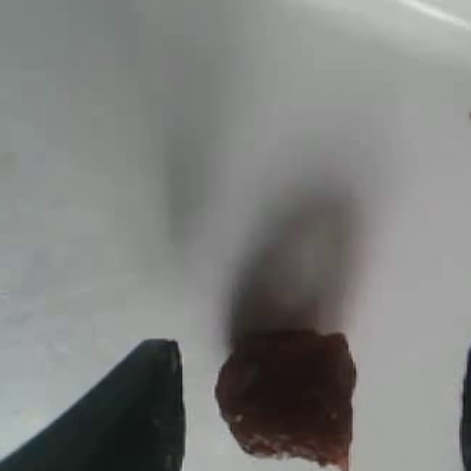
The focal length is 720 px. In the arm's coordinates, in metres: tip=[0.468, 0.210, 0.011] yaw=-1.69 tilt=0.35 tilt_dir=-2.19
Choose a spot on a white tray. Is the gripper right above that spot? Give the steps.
White tray: at (123, 69)
Going straight down, the gripper lands at: (300, 340)
Offset right in the picture: about -0.025 m
Offset up in the picture: about 0.048 m
Picture right, in the arm's axes = (cos(yaw), sin(yaw)) = (cos(-1.69), sin(-1.69)) = (-0.119, -0.993)
Picture up, in the arm's axes = (-sin(yaw), cos(yaw)) = (0.993, -0.119)
Move = offset right * picture right + offset up * picture up = -0.025 * (-0.119, -0.993) + 0.048 * (0.993, -0.119) = (0.051, 0.019) m
New position = tip + move = (0.468, 0.210) + (0.051, 0.019) = (0.519, 0.229) m
Distance to move = sqrt(0.051^2 + 0.019^2) = 0.054 m
Lined up (within 0.02 m)? 0.054 >= 0.02, so no
